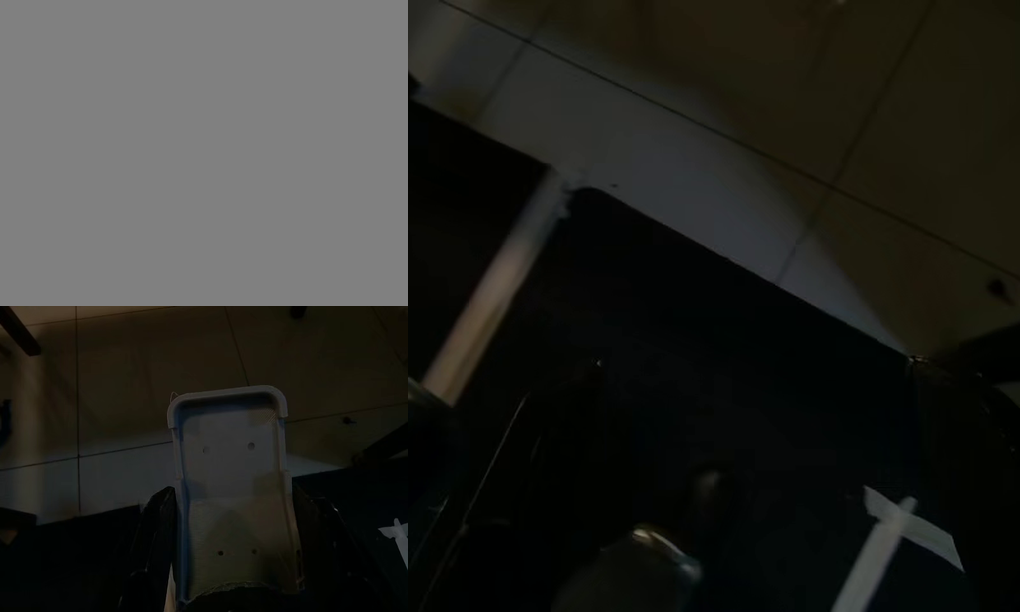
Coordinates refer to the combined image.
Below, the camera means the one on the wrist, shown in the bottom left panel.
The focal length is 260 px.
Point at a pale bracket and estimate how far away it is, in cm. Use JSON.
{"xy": [233, 497], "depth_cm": 10.8}
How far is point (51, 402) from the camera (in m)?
0.85
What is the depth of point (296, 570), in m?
0.10
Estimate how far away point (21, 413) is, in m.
0.84
